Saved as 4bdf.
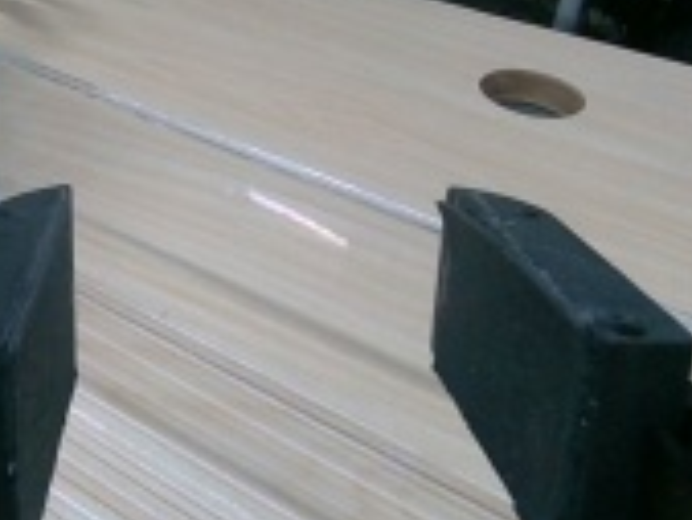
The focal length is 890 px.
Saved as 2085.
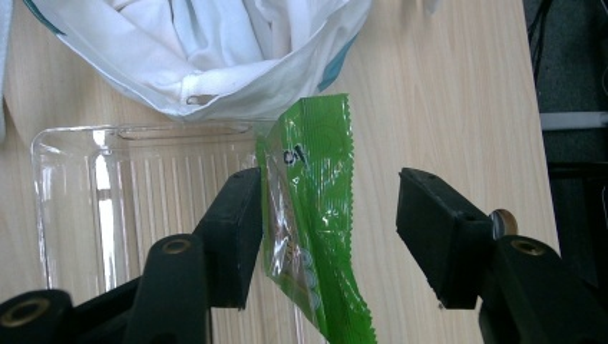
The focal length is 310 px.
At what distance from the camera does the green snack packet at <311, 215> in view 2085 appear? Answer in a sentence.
It's about 5.4 in away.
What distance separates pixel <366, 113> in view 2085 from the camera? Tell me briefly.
12.1 in from the camera.
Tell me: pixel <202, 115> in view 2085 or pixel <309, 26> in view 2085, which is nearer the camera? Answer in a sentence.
It looks like pixel <202, 115> in view 2085 is nearer.
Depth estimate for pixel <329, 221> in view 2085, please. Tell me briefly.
Roughly 5.2 in.
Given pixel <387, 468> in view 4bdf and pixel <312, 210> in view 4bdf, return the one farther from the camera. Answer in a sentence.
That would be pixel <312, 210> in view 4bdf.
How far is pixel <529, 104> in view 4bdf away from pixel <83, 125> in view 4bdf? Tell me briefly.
About 8.4 in, straight-line.
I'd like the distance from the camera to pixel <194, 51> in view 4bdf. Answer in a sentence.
Pixel <194, 51> in view 4bdf sits about 17.4 in away.
